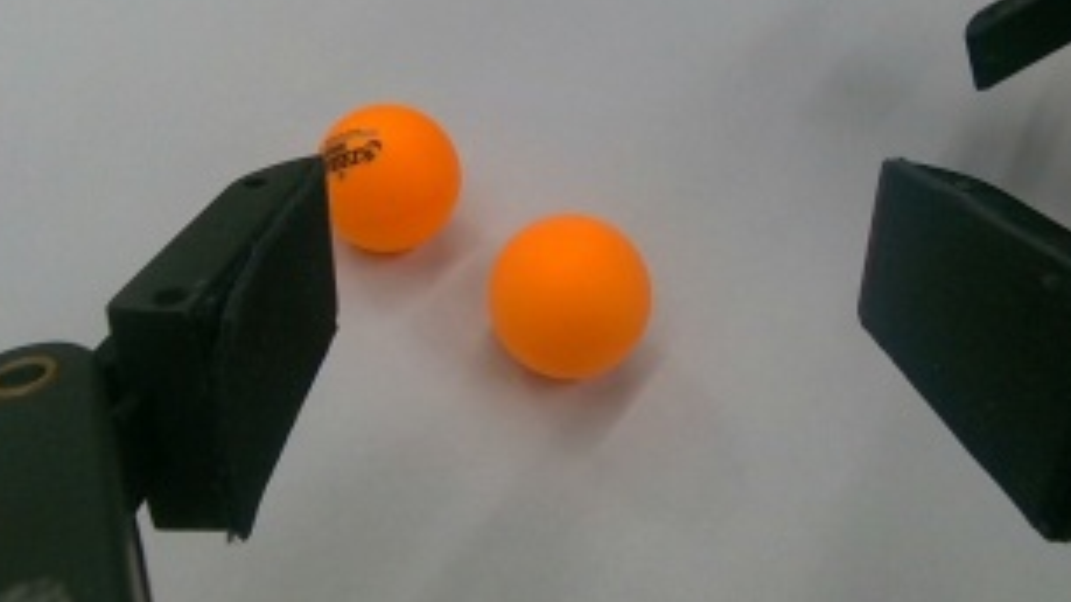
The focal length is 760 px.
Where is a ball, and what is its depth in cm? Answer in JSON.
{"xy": [568, 274], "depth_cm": 17.3}
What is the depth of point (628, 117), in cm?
27.1
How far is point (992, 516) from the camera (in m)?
0.18
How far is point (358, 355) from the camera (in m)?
0.19
